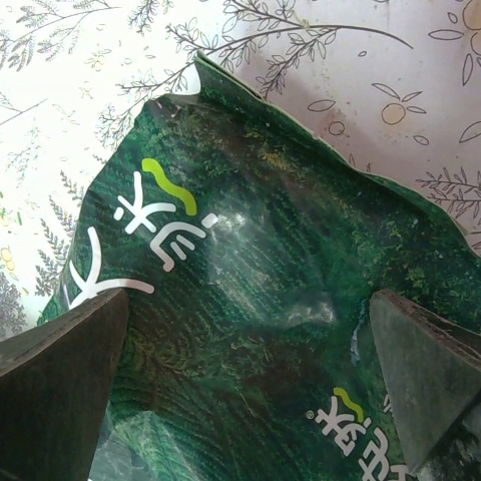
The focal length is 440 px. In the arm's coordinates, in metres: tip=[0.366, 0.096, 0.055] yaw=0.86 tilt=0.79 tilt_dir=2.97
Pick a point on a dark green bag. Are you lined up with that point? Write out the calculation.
Dark green bag: at (253, 220)
Going straight down, the gripper lands at: (248, 298)
Error right in the image ≈ 0.003 m
Error up in the image ≈ 0.027 m
Image right, in the arm's axes = (cos(yaw), sin(yaw)) = (cos(0.86), sin(0.86)) = (0.652, 0.758)
Image up, in the arm's axes = (-sin(yaw), cos(yaw)) = (-0.758, 0.652)
Move = error right × image right + error up × image up = 0.003 × (0.652, 0.758) + 0.027 × (-0.758, 0.652) = (-0.019, 0.020) m
New position = tip + move = (0.366, 0.096) + (-0.019, 0.020) = (0.347, 0.116) m
Distance to move = √((-0.019)² + 0.020²) = 0.028 m
Lined up (within 0.02 m)? 0.028 ≥ 0.02, so no
